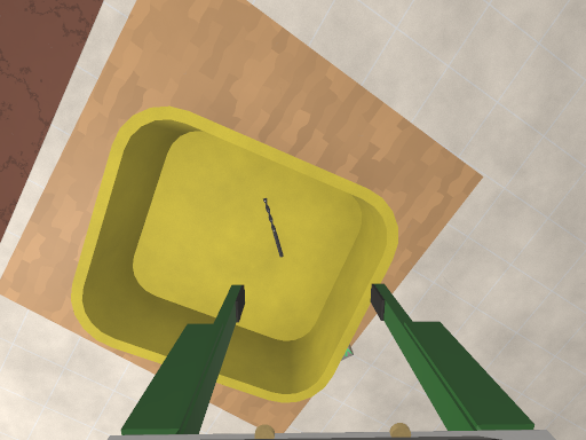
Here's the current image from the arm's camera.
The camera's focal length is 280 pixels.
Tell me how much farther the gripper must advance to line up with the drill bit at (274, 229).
Around 7.8 centimeters to go.
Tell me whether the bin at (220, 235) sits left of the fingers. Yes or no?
Yes.
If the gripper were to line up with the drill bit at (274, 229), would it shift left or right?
Left!
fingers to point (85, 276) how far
Estimated at 14.7 centimeters.
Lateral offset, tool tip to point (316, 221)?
From here, 1.2 centimeters right.
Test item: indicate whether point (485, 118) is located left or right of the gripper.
From what I can see, right.
